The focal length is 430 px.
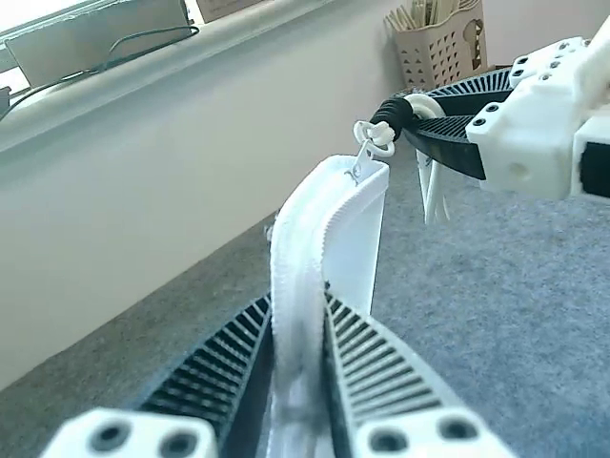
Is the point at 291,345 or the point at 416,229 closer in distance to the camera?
the point at 291,345

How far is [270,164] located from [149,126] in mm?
213

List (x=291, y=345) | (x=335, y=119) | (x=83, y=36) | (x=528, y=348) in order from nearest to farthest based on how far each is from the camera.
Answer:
(x=291, y=345)
(x=528, y=348)
(x=83, y=36)
(x=335, y=119)

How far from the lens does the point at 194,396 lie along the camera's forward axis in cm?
8.7

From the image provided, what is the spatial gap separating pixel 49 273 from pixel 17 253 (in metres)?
0.05

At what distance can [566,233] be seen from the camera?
506mm

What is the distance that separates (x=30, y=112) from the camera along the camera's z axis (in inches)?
20.39

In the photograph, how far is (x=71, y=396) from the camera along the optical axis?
0.53 metres

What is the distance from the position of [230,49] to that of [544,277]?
1.747 ft

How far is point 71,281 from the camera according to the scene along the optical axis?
620 mm

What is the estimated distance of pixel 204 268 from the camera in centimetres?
71.1

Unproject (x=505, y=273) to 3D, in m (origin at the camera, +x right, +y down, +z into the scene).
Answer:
(0.225, 0.045, 0.478)

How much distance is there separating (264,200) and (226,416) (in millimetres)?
691

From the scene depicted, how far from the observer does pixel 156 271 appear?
0.69m

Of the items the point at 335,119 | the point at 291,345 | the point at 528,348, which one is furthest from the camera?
the point at 335,119

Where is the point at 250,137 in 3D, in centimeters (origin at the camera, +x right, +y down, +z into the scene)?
(-8.7, -15.8, 71.8)

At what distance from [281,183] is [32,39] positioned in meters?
0.41

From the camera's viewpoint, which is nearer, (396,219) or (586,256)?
(586,256)

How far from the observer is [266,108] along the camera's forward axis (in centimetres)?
72.1

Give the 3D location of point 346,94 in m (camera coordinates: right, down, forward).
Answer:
(0.082, -0.259, 0.810)

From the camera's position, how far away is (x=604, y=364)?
35.4cm

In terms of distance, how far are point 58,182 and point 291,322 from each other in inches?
22.55
